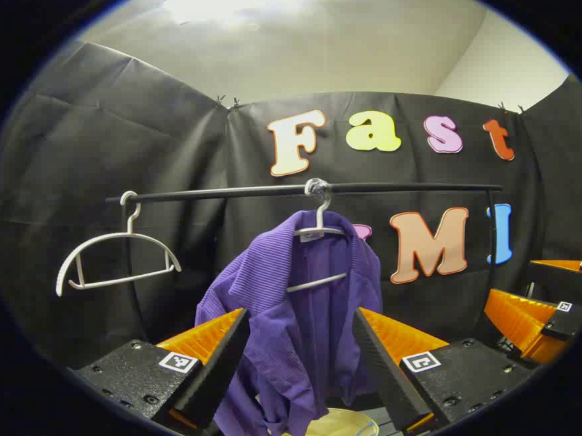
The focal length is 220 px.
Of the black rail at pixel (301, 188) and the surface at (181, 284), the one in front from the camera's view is the black rail at pixel (301, 188).
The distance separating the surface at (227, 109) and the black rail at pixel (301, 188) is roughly 102.4 cm.
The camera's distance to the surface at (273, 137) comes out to 91.1 cm.
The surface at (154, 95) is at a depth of 55.5 cm.
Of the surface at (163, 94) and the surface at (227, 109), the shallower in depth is the surface at (163, 94).
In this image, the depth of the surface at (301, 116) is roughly 88.9 cm.
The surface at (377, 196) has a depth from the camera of 70.6 cm.
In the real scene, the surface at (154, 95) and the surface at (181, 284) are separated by 79.8 cm, point to point.
